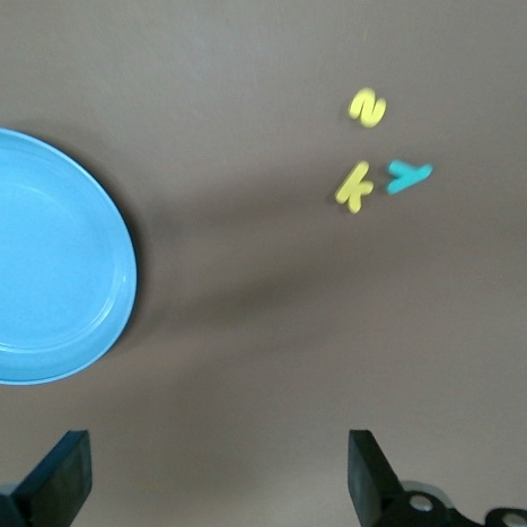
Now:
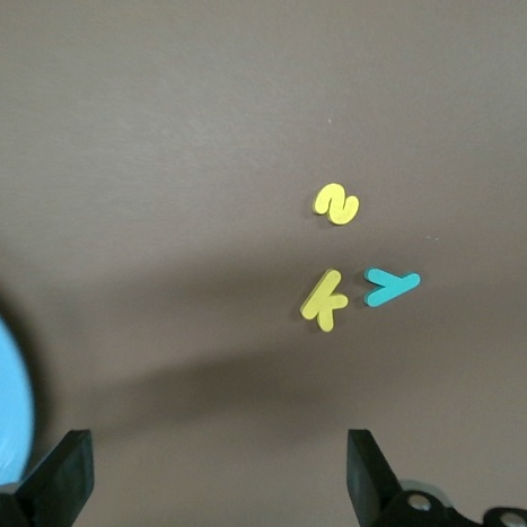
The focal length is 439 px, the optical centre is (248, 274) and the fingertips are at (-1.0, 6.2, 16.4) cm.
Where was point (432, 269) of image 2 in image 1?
[442, 162]
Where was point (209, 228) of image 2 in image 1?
[265, 129]
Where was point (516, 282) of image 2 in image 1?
[509, 175]
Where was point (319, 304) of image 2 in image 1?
[350, 190]
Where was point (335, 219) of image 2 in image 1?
[366, 121]
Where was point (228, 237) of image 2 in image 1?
[280, 136]
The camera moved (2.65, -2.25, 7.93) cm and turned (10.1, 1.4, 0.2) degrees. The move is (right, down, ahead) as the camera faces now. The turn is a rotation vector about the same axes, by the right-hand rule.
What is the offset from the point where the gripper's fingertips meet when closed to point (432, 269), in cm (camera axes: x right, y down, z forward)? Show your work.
In image 1: (442, 162)
Lens distortion: small
Corrected for the turn = (442, 162) rotated by (-10.1, -1.4, -0.2) degrees = (424, 242)
Shift in y = 242 - 269 = -27 px
Pixels from centre = 242 - 274 = -32 px
Depth = (focal length * move down - pixels from centre * move ahead) / shift = (439 * (-2.25) - (-32) * 7.93) / (-27) = (-987.75 - (-253.76)) / (-27) = -733.99 / (-27) = 27.2 cm
Right of the camera = (x - centre x) * depth / focal length = (432 - 248) * 27.2 / 439 = 11.4 cm
Down from the camera = (y - centre y) * depth / focal length = (269 - 274) * 27.2 / 439 = -0.3 cm
Offset = (right, down, depth) - fingertips = (11.4, -0.3, 27.2) - (-1.0, 6.2, 16.4) = (12.4, -6.5, 10.8) cm
If I closed now, would that point be between the fingertips? no
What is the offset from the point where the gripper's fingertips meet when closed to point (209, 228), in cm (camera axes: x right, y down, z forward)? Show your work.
In image 1: (265, 129)
Lens distortion: small
Corrected for the turn = (265, 129) rotated by (-10.1, -1.4, -0.2) degrees = (253, 211)
Shift in x = 253 - 209 = 44 px
Pixels from centre = 253 - 248 = 5 px
Depth = (focal length * move right - pixels from centre * move ahead) / shift = (439 * 2.65 - 5 * 7.93) / 44 = (1163.35 - 39.65) / 44 = 1123.7 / 44 = 25.5 cm
Right of the camera = (x - centre x) * depth / focal length = (209 - 248) * 25.5 / 439 = -2.3 cm
Down from the camera = (y - centre y) * depth / focal length = (228 - 274) * 25.5 / 439 = -2.7 cm
Offset = (right, down, depth) - fingertips = (-2.3, -2.7, 25.5) - (-1.0, 6.2, 16.4) = (-1.3, -8.9, 9.1) cm
If I closed now, would that point be between the fingertips? no
